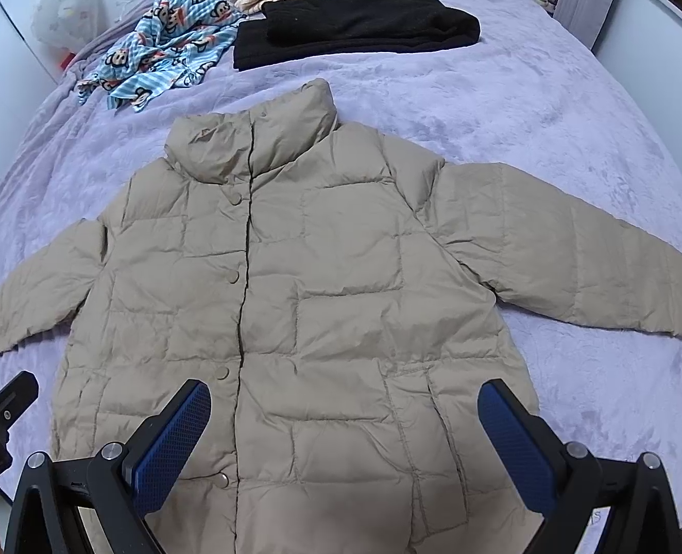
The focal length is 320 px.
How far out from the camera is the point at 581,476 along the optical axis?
0.155 ft

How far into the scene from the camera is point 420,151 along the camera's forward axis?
346 mm

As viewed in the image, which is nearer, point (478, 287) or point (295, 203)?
point (478, 287)

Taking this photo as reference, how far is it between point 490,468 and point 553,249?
0.22 metres

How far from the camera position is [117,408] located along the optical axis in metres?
0.25

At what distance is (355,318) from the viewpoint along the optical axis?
277 mm

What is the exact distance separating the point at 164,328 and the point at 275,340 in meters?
0.13

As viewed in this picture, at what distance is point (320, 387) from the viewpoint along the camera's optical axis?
0.26 metres

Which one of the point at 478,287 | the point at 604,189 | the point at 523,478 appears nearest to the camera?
the point at 523,478

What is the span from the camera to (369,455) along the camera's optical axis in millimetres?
222

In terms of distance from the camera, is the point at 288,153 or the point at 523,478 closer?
the point at 523,478

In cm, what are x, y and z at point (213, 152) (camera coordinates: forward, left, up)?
(34.7, 15.7, 15.5)

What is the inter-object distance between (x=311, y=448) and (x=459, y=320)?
167 millimetres

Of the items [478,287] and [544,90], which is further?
[544,90]

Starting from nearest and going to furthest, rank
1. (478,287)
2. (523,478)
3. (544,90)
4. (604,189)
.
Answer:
(523,478) → (478,287) → (604,189) → (544,90)

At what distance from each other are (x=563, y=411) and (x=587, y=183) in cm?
30.7

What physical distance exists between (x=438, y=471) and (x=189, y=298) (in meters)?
0.29

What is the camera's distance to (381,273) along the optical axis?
0.957 ft

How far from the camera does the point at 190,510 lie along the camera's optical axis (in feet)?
0.66

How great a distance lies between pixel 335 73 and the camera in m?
0.44

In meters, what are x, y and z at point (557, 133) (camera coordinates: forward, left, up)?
(0.361, -0.327, 0.224)

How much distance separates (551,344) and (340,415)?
220mm

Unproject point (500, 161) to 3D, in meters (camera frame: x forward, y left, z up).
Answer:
(0.348, -0.203, 0.150)
